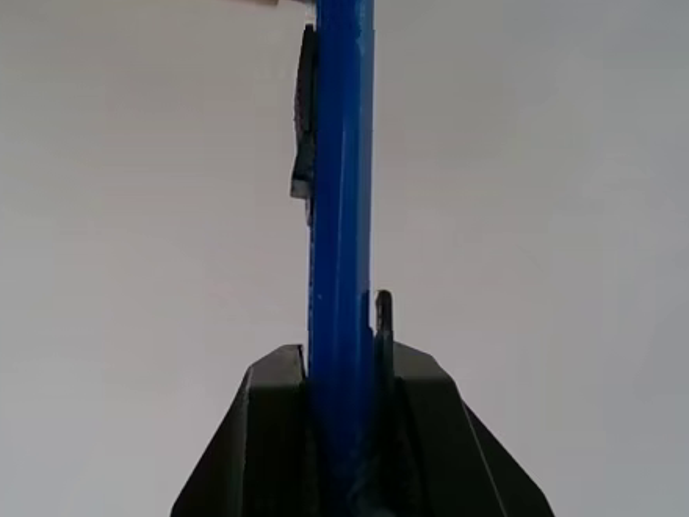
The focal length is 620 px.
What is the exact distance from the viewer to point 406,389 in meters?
0.074

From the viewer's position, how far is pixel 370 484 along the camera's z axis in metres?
0.071

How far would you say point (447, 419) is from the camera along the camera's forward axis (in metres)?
0.072

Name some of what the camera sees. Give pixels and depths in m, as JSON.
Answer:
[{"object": "cutter", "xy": [339, 226], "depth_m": 0.078}]

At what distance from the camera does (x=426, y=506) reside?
2.40 inches

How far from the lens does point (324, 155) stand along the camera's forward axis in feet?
0.260

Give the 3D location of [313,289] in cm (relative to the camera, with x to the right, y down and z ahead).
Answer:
(-0.4, 0.4, 7.8)

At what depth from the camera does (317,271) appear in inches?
3.07

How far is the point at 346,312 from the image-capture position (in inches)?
2.96

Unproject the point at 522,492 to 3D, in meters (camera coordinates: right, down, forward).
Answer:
(0.019, 0.025, 0.067)

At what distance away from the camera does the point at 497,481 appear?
0.219 feet
